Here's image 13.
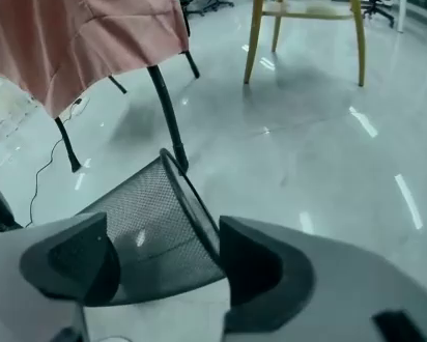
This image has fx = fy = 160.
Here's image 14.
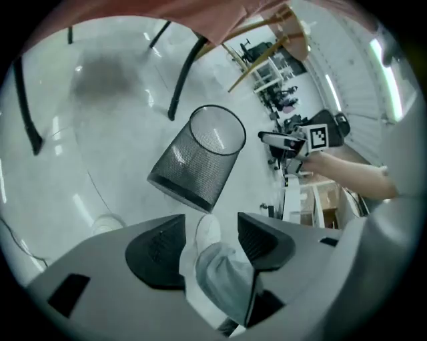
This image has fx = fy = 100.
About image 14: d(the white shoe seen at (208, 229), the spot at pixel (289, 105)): 162 in.
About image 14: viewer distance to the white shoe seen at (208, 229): 15 in.
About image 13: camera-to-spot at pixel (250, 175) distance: 16 in.
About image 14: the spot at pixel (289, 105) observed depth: 100 in.
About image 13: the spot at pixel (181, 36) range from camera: 11 in.
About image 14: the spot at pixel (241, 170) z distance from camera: 27 in.
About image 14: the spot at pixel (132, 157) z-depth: 10 in.
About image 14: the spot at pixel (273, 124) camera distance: 111 in.
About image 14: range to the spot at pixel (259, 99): 90 in.
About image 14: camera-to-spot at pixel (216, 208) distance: 18 in.
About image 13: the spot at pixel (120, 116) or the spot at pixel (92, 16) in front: The spot at pixel (92, 16).
